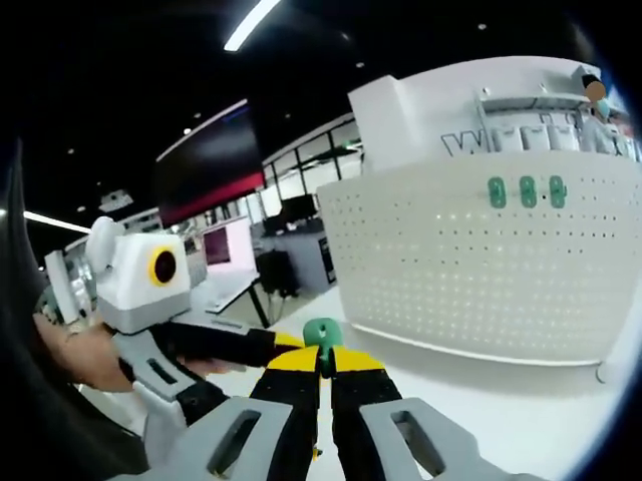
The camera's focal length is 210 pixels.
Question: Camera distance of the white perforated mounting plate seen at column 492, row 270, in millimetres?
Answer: Depth: 255 millimetres.

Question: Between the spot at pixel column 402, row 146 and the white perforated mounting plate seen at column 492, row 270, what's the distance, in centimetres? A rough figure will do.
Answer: Around 253 centimetres.

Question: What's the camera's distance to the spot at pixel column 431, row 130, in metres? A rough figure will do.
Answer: I'd estimate 2.15 metres.

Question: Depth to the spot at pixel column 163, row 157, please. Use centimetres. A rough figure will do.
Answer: Approximately 68 centimetres.

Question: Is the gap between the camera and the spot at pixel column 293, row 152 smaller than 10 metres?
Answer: Yes

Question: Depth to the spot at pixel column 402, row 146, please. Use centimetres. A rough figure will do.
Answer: Its depth is about 230 centimetres.

